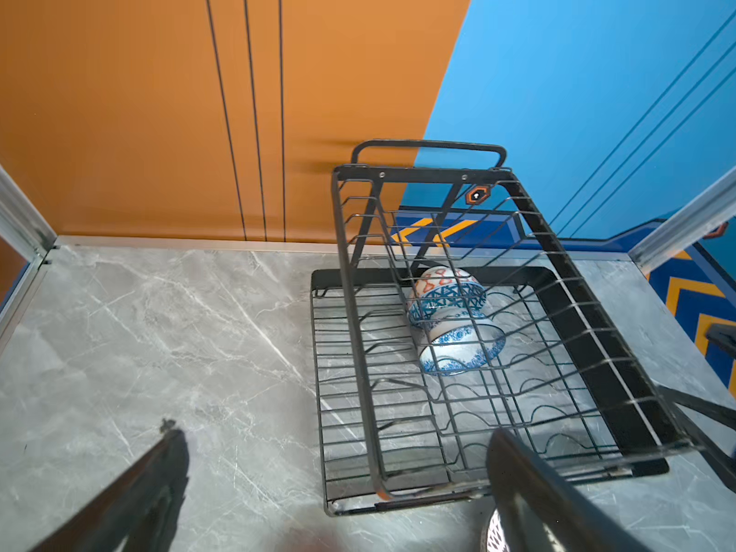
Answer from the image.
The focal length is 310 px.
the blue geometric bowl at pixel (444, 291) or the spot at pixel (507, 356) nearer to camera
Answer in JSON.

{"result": "blue geometric bowl at pixel (444, 291)"}

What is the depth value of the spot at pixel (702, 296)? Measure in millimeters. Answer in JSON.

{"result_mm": 673}

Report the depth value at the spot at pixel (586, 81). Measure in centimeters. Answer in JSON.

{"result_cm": 43.5}

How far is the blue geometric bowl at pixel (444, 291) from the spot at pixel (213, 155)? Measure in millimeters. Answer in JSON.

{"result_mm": 374}

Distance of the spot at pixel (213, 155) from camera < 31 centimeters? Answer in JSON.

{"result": false}

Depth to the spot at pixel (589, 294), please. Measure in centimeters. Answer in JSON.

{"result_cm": 27.7}

